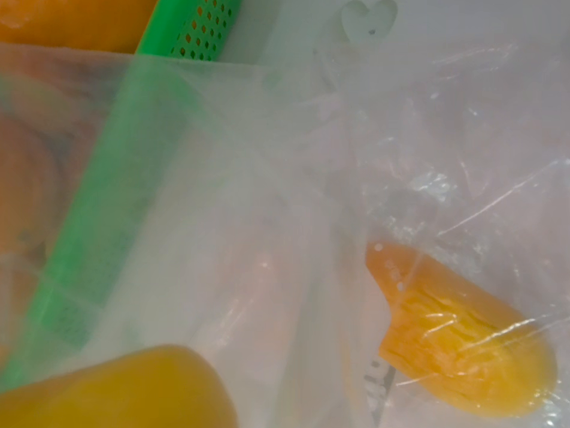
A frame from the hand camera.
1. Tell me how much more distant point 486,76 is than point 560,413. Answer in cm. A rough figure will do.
3 cm
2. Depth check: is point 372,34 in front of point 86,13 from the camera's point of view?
no
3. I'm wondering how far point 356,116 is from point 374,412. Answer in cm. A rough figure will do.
17 cm
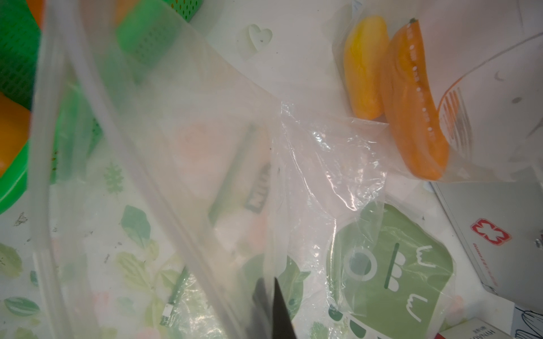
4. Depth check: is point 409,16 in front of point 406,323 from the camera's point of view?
yes
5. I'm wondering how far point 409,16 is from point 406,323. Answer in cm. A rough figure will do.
31 cm
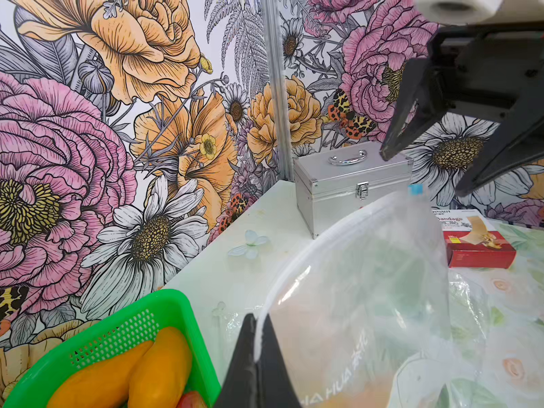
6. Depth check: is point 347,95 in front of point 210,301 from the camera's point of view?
no
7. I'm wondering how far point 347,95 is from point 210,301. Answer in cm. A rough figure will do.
66 cm
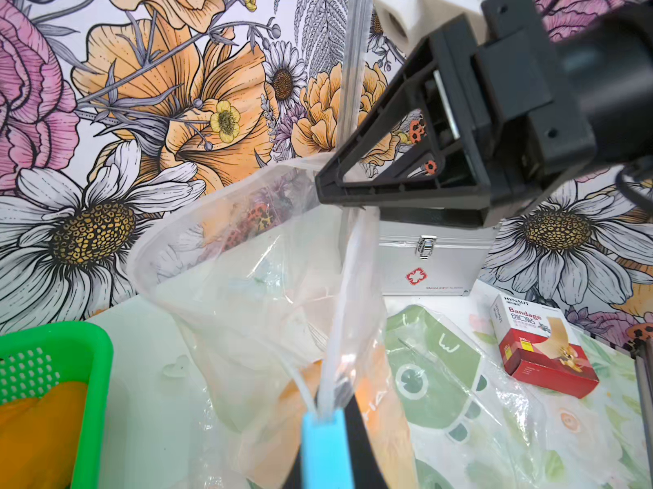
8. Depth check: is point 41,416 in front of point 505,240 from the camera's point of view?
yes
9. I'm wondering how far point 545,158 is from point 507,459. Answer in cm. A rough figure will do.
39 cm
